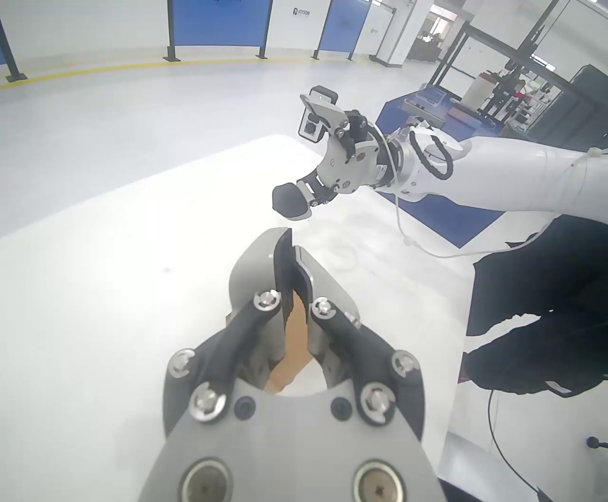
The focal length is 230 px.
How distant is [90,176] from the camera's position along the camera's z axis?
3.950ft

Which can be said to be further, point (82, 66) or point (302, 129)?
point (82, 66)

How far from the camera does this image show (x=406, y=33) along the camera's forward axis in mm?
4849

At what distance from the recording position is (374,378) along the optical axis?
0.064 m

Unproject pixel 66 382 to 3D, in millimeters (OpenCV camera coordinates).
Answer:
(-229, 132, 207)

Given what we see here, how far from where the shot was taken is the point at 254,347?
7.9cm

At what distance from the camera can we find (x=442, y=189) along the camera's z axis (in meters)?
0.314

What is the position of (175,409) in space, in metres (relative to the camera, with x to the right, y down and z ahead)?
(-0.034, 0.044, 0.061)

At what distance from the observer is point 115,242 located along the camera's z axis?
0.309 m

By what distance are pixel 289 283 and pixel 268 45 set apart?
4343 mm

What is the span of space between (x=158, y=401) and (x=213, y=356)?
0.224 meters

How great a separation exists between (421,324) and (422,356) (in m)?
0.053

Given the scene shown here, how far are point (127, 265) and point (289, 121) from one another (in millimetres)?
2338

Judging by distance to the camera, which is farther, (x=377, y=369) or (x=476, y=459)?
(x=476, y=459)

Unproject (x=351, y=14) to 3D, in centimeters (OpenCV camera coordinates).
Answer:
(101.0, -428.6, 383.0)

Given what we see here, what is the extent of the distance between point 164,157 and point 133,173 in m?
0.234

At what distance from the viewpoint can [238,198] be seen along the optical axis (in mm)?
426

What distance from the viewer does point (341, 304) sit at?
0.093 m

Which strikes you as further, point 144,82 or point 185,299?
point 144,82

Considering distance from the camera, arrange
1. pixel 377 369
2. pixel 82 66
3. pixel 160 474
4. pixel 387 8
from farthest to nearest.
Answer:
pixel 387 8 → pixel 82 66 → pixel 377 369 → pixel 160 474

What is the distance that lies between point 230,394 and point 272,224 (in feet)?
1.182

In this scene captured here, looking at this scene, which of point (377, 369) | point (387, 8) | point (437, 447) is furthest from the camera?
point (387, 8)

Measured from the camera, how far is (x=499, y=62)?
4159 millimetres
